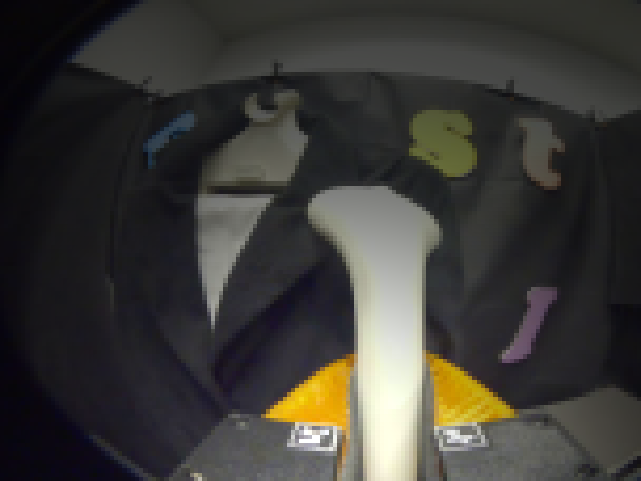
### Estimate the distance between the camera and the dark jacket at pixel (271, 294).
21cm

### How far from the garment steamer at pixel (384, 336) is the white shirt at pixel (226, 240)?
18cm

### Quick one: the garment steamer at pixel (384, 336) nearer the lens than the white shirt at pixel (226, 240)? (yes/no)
yes

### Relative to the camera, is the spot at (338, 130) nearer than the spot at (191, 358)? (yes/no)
no

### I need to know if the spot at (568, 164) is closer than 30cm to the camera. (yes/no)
no

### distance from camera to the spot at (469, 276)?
59cm

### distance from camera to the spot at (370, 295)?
12cm

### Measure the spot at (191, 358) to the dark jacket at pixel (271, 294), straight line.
11cm

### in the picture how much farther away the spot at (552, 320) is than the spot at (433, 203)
34cm

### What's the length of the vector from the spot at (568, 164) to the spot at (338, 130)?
80cm

